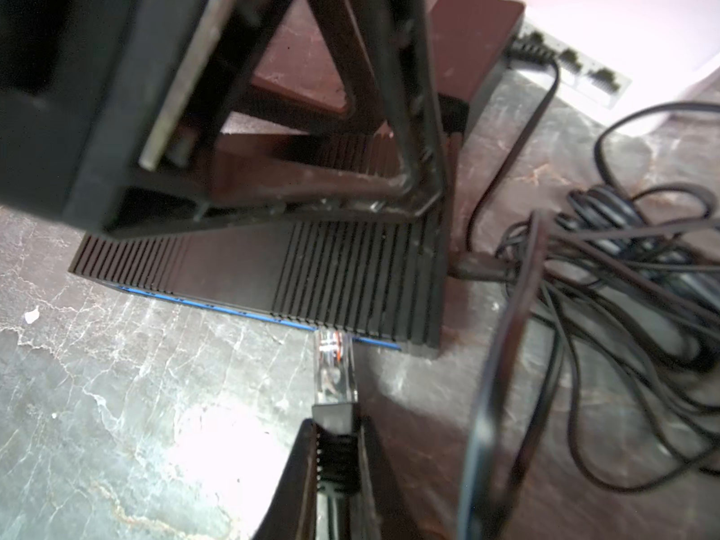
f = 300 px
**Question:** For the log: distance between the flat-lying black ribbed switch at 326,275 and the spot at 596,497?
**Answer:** about 0.094 m

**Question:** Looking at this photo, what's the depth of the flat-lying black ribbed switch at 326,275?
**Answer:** about 0.094 m

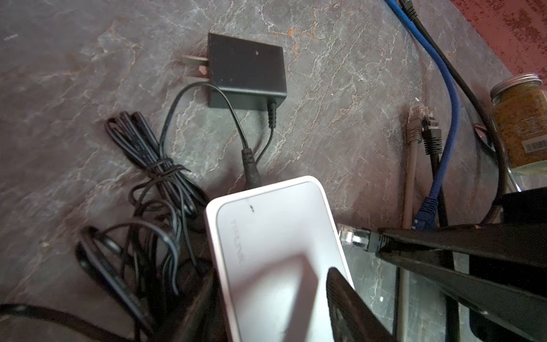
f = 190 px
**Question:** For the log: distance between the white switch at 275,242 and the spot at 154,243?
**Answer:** about 0.063 m

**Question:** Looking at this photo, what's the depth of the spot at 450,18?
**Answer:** about 0.315 m

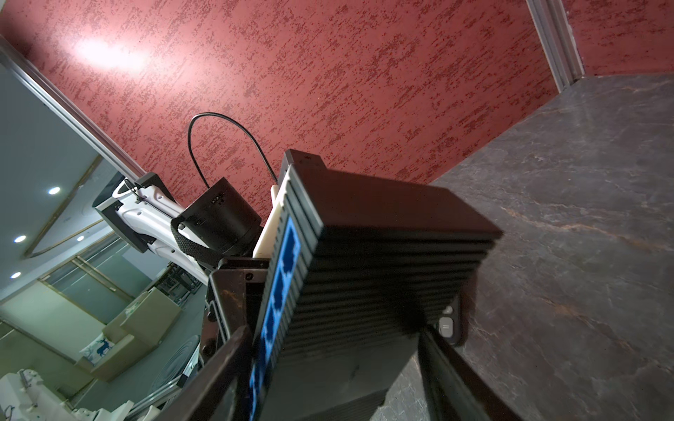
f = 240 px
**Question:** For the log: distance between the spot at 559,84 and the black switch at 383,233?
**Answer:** about 0.778 m

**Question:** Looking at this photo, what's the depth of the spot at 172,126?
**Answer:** about 0.640 m

